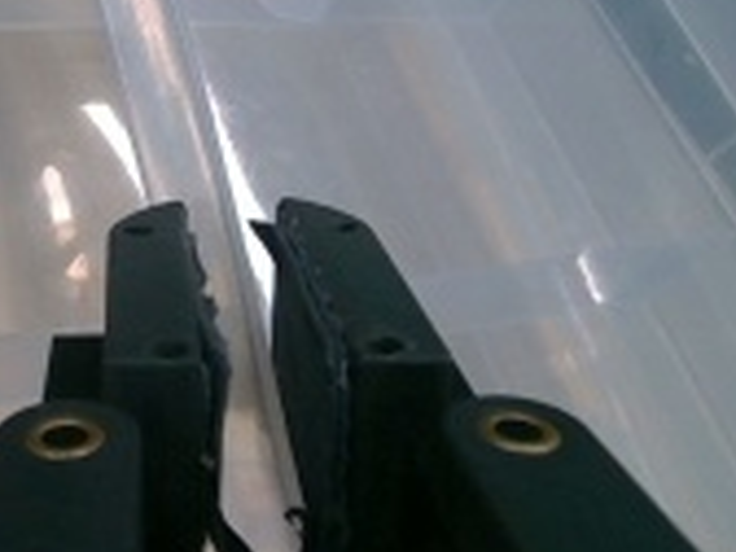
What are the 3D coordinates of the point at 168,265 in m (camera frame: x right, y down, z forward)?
(-0.020, -0.001, 0.092)

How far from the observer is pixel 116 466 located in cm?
6.5

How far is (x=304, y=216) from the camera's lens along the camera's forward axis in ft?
0.35

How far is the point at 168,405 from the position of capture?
0.08m

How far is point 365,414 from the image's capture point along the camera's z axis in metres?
0.08

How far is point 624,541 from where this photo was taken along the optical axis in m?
0.06

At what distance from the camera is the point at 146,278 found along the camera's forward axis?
8.9 centimetres

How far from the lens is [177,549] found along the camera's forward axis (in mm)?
78

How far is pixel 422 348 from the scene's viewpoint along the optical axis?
0.08 metres

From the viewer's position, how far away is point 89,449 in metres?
0.07
